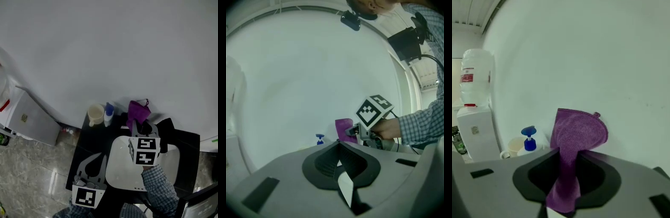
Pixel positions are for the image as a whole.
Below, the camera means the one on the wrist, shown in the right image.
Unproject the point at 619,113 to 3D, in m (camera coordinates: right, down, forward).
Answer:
(0.102, 0.008, 0.119)

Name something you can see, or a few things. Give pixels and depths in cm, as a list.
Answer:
- wall [589,74]: 13.8 cm

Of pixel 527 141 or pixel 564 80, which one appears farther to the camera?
pixel 527 141

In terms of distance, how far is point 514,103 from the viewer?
0.316 metres

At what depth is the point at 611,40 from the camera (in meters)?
0.103

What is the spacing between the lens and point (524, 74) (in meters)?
0.248

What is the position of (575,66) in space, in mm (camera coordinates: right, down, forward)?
(28, -87, 151)

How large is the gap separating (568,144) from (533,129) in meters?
0.129

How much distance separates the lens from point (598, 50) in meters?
0.120

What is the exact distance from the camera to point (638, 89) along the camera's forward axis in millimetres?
96

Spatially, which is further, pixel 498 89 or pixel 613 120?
pixel 498 89

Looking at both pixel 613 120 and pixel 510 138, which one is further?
pixel 510 138

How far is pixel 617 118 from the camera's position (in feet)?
0.402

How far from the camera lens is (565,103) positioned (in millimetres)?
177

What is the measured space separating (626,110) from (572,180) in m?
0.139

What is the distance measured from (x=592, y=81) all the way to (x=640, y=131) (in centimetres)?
12.7

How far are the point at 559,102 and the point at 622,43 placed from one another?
0.177m

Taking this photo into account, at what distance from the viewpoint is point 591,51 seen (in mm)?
128
